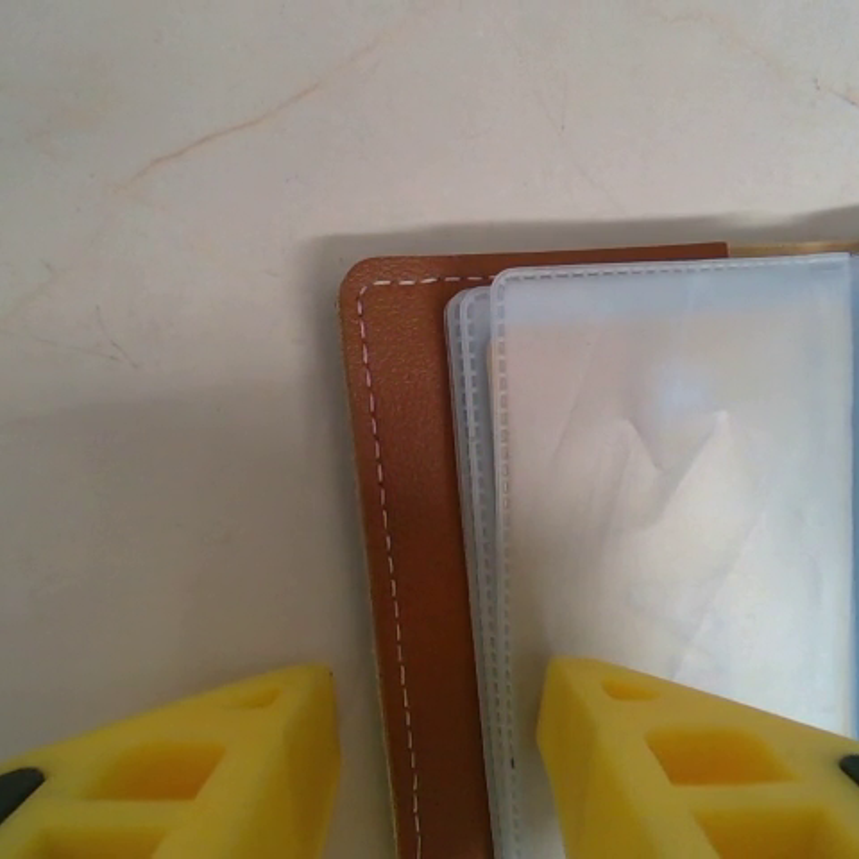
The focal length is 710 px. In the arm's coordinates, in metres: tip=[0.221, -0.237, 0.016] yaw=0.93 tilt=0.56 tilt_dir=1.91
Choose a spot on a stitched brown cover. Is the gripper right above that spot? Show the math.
Stitched brown cover: at (392, 299)
Where the gripper would land: (438, 690)
Gap right in the picture ≈ -0.007 m
Gap up in the picture ≈ 0.051 m
Picture right, in the arm's axes = (cos(yaw), sin(yaw)) = (cos(0.93), sin(0.93)) = (0.598, 0.802)
Picture up, in the arm's axes = (-sin(yaw), cos(yaw)) = (-0.802, 0.598)
Move = gap right * picture right + gap up * picture up = -0.007 * (0.598, 0.802) + 0.051 * (-0.802, 0.598) = (-0.045, 0.025) m
New position = tip + move = (0.221, -0.237) + (-0.045, 0.025) = (0.176, -0.212) m
Length of the move = sqrt((-0.045)^2 + 0.025^2) = 0.051 m
Lined up (within 0.02 m)? 0.051 >= 0.02, so no
